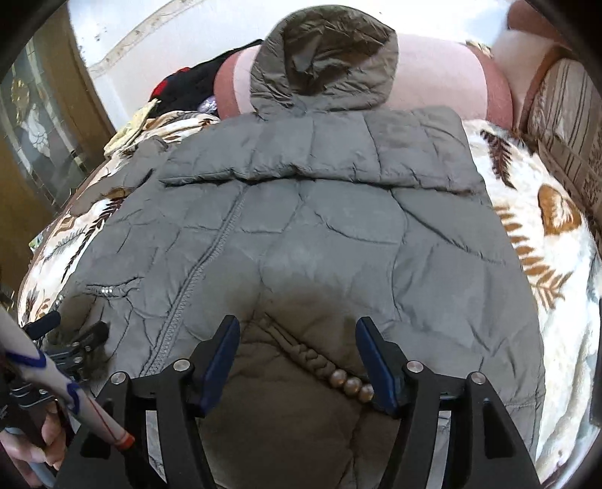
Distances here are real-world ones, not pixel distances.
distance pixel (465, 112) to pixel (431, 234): 465 millimeters.
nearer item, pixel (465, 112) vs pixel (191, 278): Pixel (191, 278).
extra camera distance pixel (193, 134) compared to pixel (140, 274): 91 millimeters.
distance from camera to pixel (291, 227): 195 millimeters.
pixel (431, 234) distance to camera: 159 millimeters.
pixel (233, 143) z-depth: 263 millimeters.
